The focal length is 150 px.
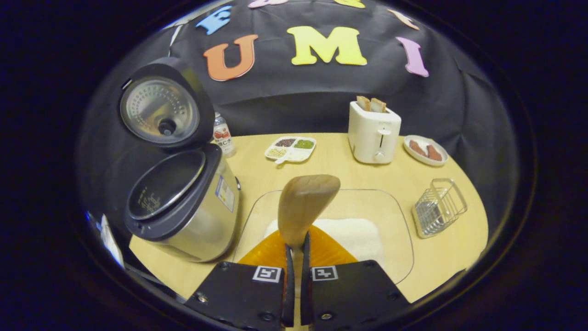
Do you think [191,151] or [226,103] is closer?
[191,151]

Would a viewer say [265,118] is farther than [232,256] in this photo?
Yes

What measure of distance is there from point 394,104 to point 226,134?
0.786 meters

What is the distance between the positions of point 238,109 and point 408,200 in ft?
2.644

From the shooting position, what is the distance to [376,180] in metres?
0.349

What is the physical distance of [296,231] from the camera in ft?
0.317

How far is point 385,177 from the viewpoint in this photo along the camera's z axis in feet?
1.156

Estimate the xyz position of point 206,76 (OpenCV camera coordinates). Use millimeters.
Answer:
(-444, -523, 496)

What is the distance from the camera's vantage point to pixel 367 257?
0.182m

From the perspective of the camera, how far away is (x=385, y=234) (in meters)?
0.221

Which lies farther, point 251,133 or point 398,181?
point 251,133

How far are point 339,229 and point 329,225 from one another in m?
0.023

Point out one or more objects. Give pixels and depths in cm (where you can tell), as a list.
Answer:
- small plate (426,149)
- wire chopstick holder (439,207)
- small bottle (223,135): 47.0 cm
- white toaster (373,132): 33.3 cm
- counter (441,261)
- white divided dish (291,148): 51.9 cm

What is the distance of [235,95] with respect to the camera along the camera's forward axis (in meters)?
0.608

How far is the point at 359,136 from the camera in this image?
1.235 feet

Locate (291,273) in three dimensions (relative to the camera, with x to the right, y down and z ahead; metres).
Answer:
(-0.002, 0.070, 0.066)

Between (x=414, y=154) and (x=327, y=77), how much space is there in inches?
20.63

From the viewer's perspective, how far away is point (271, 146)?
549mm
